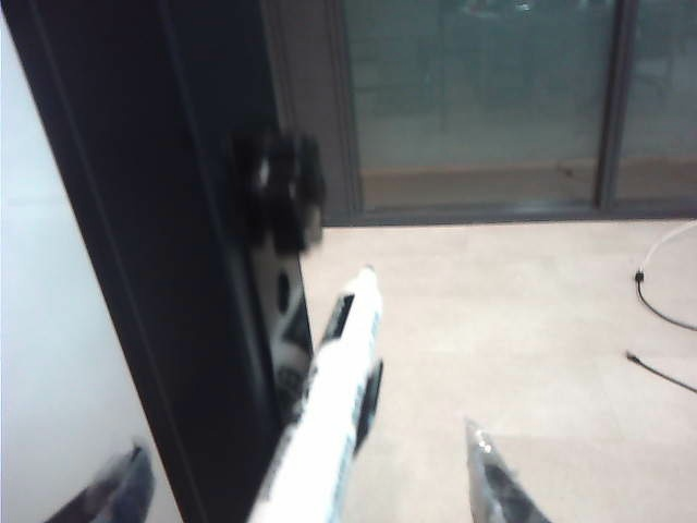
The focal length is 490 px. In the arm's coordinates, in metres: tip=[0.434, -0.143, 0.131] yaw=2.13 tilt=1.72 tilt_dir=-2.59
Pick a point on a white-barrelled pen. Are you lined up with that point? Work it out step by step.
White-barrelled pen: at (333, 402)
Spot straight below the gripper: (308, 452)
Offset right in the picture ≈ 0.004 m
Offset up in the picture ≈ 0.010 m
Picture right, in the arm's axes = (cos(yaw), sin(yaw)) = (cos(2.13), sin(2.13)) = (-0.531, 0.848)
Picture up, in the arm's axes = (-sin(yaw), cos(yaw)) = (-0.848, -0.531)
Move = offset right · picture right + offset up · picture up = 0.004 · (-0.531, 0.848) + 0.010 · (-0.848, -0.531) = (-0.011, -0.002) m
New position = tip + move = (0.434, -0.143) + (-0.011, -0.002) = (0.423, -0.145) m
Length of the move = √((-0.011)² + (-0.002)²) = 0.011 m
Lined up (within 0.02 m)? 0.011 < 0.02, so yes
